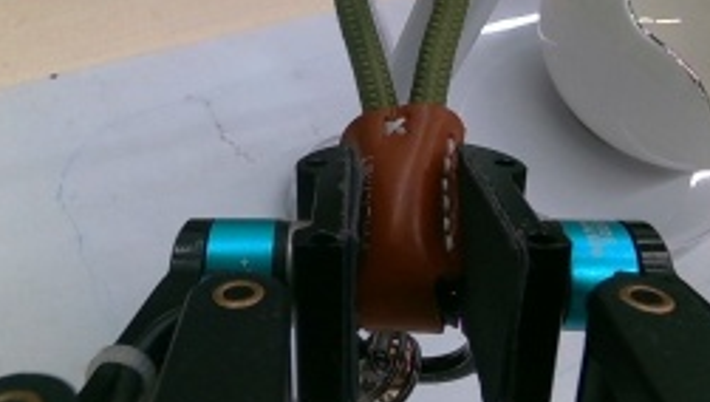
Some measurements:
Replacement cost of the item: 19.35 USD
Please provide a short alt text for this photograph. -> A black robotic gripper holds a brown leather keychain with a green cord.
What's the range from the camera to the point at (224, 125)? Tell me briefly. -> Measured from the camera, the point at (224, 125) is 0.272m away.
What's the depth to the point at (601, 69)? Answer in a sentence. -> From the viewpoint of this photo, the point at (601, 69) is 0.248m away.
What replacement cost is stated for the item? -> 19.35 USD
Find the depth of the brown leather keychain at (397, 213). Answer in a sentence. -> The camera's distance to the brown leather keychain at (397, 213) comes out to 0.090m.
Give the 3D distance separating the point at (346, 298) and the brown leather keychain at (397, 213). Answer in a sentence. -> The distance of the point at (346, 298) from the brown leather keychain at (397, 213) is about 0.019m.
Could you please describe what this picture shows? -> The picture shows a black gripper with bright blue cylindrical parts grasping a stitched brown leather piece attached to a green cord, with a rounded white vessel on a pale surface nearby.
